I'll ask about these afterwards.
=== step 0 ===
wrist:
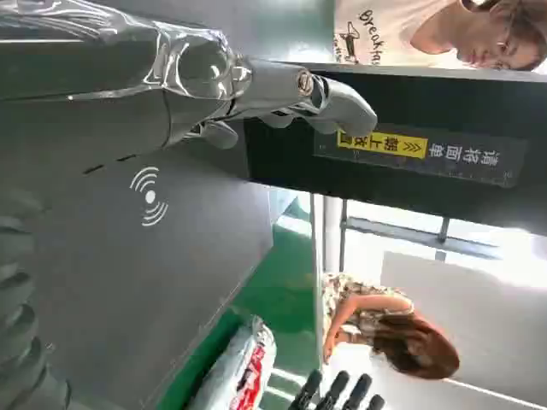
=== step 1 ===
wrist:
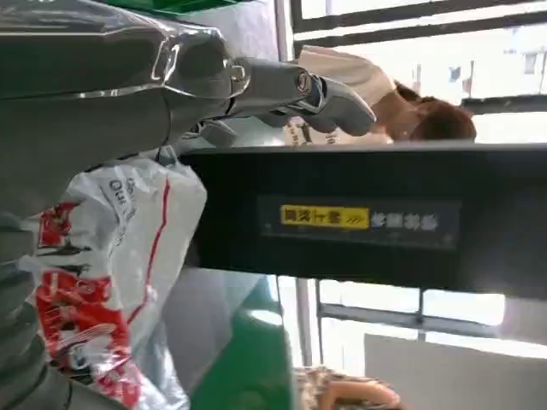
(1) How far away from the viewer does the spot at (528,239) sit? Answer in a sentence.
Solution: The estimated depth of the spot at (528,239) from the camera is 298 millimeters.
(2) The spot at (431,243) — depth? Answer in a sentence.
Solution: The camera's distance to the spot at (431,243) comes out to 335 millimeters.
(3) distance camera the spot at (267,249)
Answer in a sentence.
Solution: Looking through the camera, the spot at (267,249) is about 422 millimeters away.
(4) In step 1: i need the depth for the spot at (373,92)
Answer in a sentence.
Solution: Measured from the camera, the spot at (373,92) is 1026 millimeters away.
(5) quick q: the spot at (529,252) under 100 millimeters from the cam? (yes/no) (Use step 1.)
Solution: no
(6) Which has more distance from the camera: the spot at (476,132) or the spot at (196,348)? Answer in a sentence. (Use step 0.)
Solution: Between the spot at (196,348) and the spot at (476,132), the greater distance from the camera belongs to the spot at (196,348).
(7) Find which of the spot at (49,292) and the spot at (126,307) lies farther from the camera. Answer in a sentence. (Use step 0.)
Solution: Of the spot at (49,292) and the spot at (126,307), the camera is farther from the spot at (126,307).
